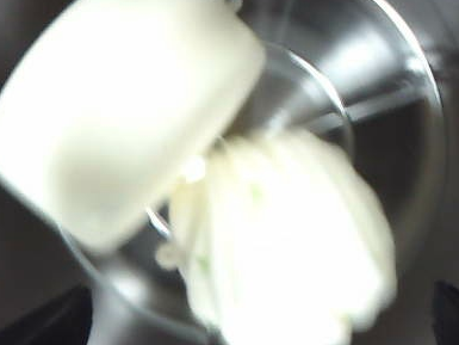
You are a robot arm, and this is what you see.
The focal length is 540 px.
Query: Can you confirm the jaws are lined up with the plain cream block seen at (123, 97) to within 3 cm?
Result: no
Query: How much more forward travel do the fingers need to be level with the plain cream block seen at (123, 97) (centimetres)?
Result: 3.1 cm
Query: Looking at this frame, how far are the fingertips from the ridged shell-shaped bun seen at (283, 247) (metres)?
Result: 0.027 m
